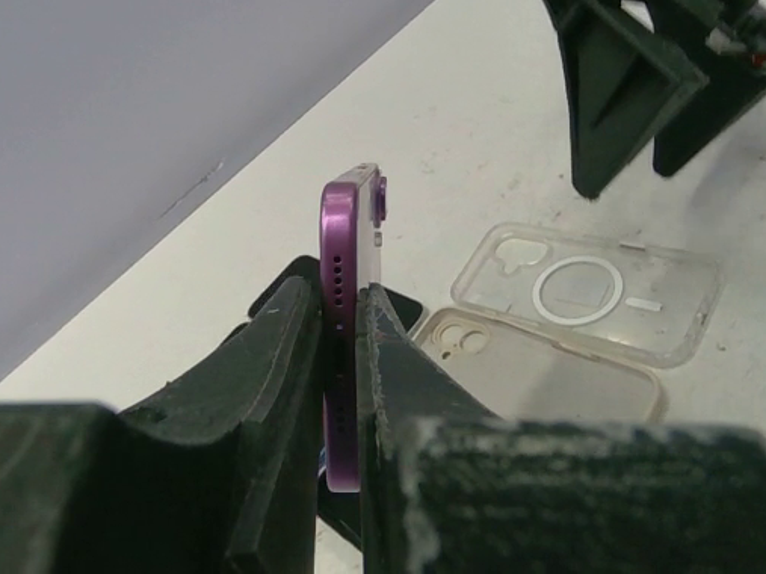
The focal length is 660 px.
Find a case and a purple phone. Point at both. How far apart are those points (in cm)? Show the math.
Case: pixel (615, 298), depth ~ 38.5 cm
Purple phone: pixel (352, 203), depth ~ 12.8 cm
Difference across the image ~ 16.0 cm
Depth difference = 38.5 - 12.8 = 25.7 cm
Distance = sqrt(difference across the image**2 + depth difference**2) = sqrt(16.0**2 + 25.7**2) = 30.3 cm
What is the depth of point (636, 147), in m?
0.297
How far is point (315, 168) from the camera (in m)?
0.655
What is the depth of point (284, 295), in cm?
13.1
